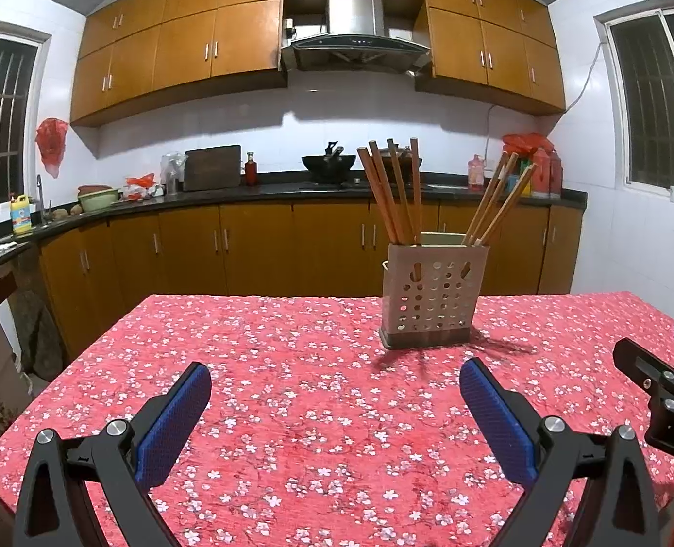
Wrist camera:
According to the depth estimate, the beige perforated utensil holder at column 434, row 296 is 1.2ft from the camera.
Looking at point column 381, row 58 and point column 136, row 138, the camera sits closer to point column 381, row 58.
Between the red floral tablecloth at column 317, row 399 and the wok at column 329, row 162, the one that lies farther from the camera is the wok.
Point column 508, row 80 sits 4.7ft from the camera.
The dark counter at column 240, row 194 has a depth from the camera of 4.7ft.
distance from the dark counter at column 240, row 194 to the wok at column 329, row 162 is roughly 1.6ft
